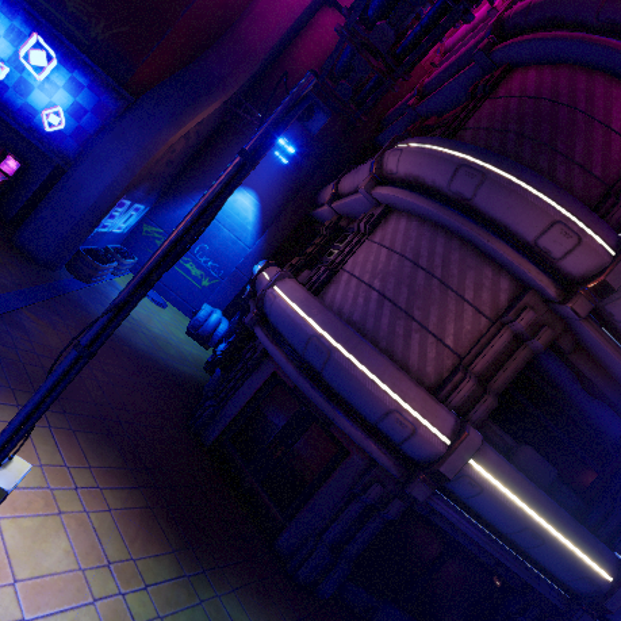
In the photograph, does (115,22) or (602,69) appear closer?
(602,69)

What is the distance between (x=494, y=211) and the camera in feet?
28.3

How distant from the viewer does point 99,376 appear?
10.0 m

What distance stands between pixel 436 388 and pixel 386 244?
11.7ft

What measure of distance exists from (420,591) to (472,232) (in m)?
8.21

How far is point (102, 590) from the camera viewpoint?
5.59 meters

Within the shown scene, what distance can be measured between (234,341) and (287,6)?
12.5m

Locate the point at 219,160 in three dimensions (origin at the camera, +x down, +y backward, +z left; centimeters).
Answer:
(-711, -2017, 427)

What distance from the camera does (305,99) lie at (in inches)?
124

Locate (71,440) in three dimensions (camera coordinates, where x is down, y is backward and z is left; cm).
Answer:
(225, -751, 417)

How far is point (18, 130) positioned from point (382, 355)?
42.0 feet

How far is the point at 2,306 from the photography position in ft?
30.8

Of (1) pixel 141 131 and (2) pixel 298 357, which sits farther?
(1) pixel 141 131

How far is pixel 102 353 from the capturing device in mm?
11127

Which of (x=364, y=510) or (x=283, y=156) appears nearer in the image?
(x=364, y=510)

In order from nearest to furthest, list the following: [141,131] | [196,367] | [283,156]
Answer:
[141,131]
[196,367]
[283,156]

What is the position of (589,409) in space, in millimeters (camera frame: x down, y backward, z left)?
(2262, -10184, -6431)

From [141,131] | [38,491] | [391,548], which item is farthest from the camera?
[141,131]

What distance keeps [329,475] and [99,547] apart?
15.9 feet

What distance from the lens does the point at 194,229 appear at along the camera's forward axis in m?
3.14

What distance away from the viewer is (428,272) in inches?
374

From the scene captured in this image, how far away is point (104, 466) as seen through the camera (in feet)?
24.9

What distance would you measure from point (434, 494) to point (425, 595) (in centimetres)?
331
